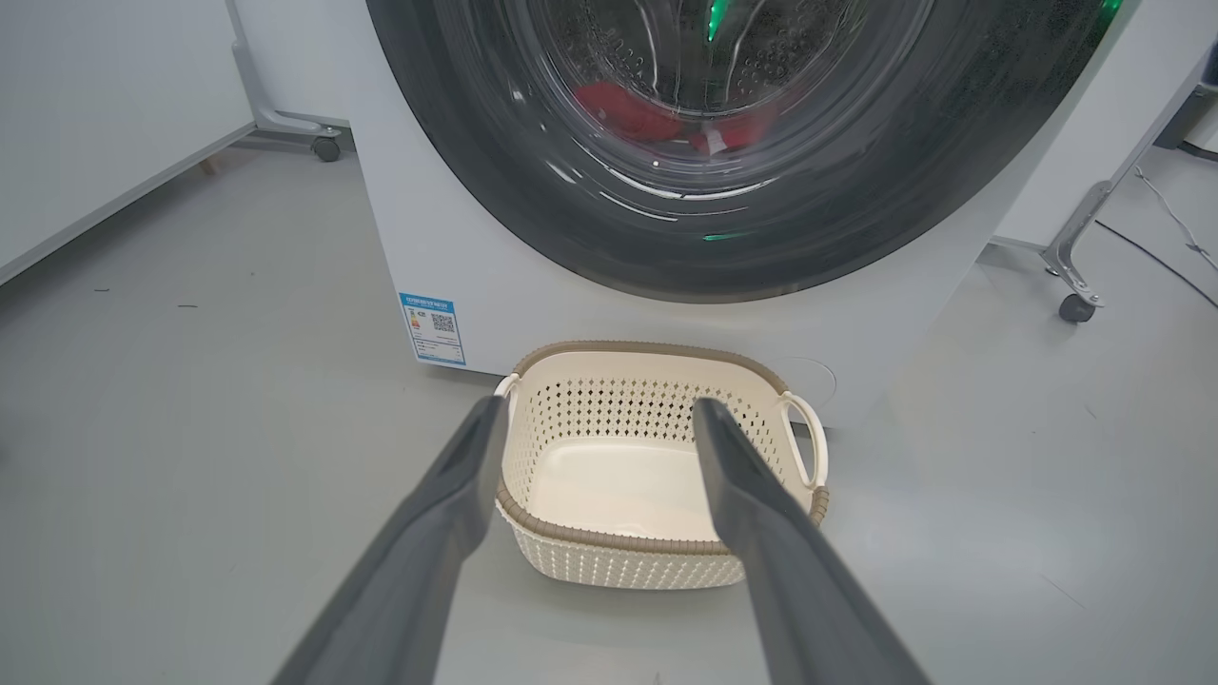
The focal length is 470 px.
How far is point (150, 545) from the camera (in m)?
0.45
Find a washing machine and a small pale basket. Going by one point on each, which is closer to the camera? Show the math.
Washing machine: at (687, 172), depth ~ 42.2 cm
Small pale basket: at (602, 493), depth ~ 55.0 cm
Depths: 42.2 < 55.0
Closer to the camera: washing machine
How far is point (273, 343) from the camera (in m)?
0.67
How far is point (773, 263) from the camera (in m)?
0.41
